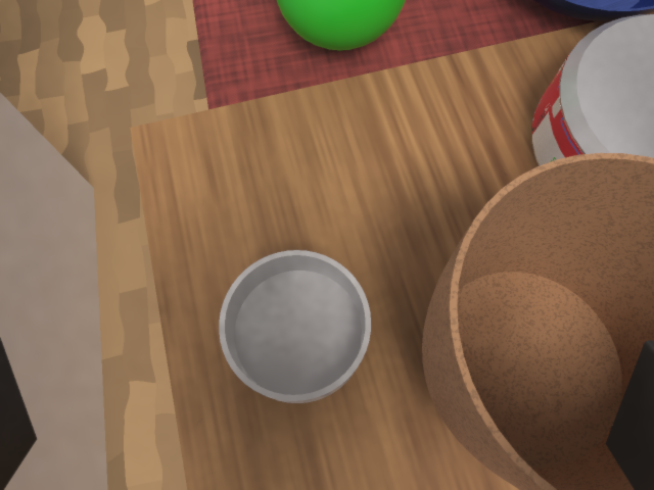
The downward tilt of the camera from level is 70 deg.
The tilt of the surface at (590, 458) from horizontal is 77 deg.
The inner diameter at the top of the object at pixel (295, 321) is 4.6 cm.
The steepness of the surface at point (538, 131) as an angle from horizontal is 90 deg.
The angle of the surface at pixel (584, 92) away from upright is 90 deg.
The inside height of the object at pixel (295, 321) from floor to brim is 1.7 cm.
